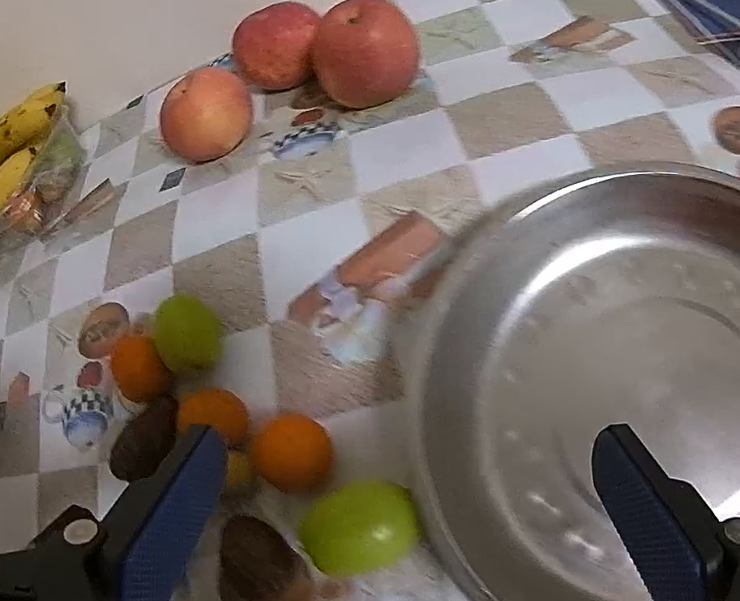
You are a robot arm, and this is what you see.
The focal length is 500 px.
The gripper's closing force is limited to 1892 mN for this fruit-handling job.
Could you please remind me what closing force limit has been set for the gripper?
1892 mN
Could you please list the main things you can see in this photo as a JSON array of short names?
["large red and pink round fruits", "bananas", "small orange fruits", "green fruits", "dark brown oval items", "round metal pan", "checkered tablecloth", "gripper fingers"]
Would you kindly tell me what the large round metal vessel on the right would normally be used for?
Holding or preparing food
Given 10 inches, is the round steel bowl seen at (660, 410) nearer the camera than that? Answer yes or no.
Yes.
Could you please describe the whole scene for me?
A table covered with a checkered, printed cloth holds a large shiny metal vessel on the right and an assortment of fruit on the left. Large reddish fruits sit near the back by the wall, with yellow bananas at the left edge. Two dark gripper fingers reach in from the bottom of the view.
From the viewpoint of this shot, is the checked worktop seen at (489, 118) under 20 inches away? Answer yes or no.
Yes.
